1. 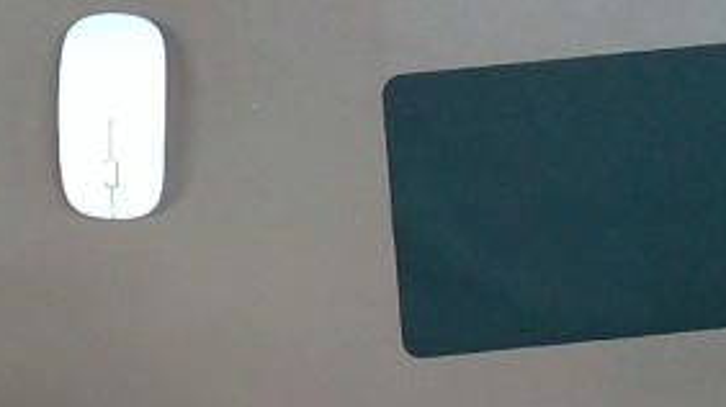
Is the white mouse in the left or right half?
left
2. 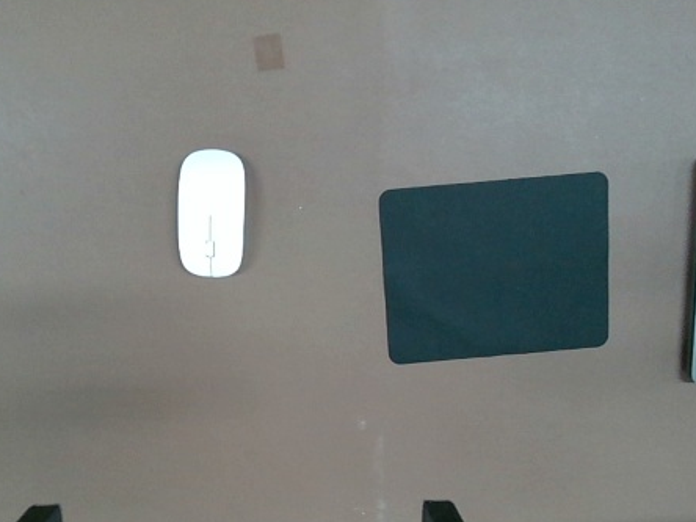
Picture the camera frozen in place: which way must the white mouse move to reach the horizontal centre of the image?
right
